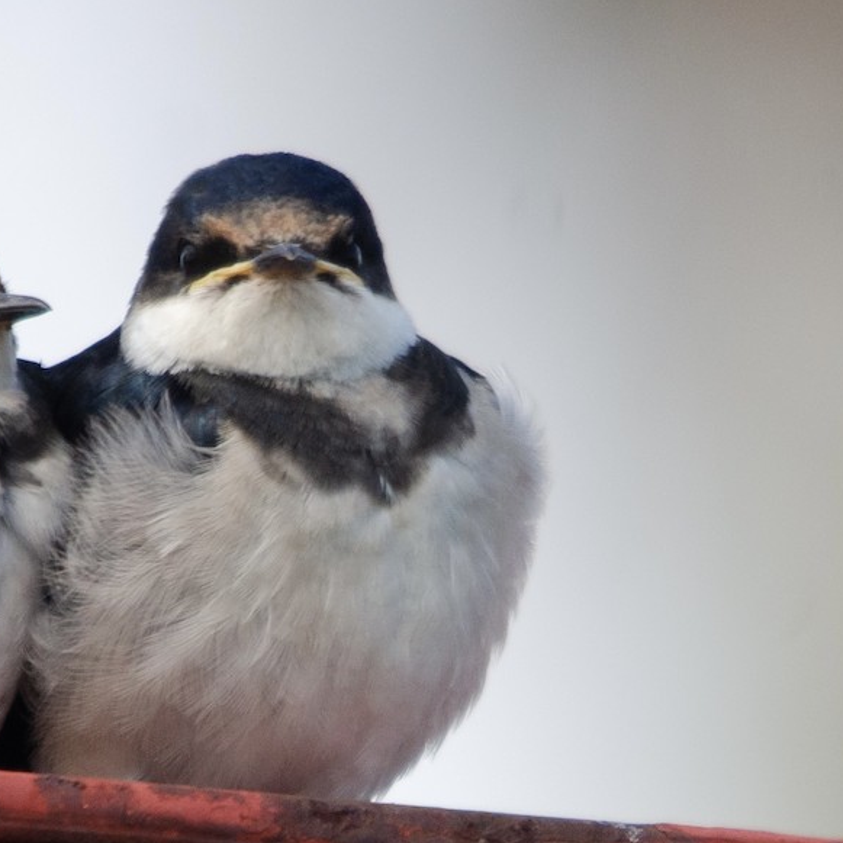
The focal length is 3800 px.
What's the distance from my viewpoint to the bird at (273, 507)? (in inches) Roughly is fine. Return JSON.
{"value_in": 13}
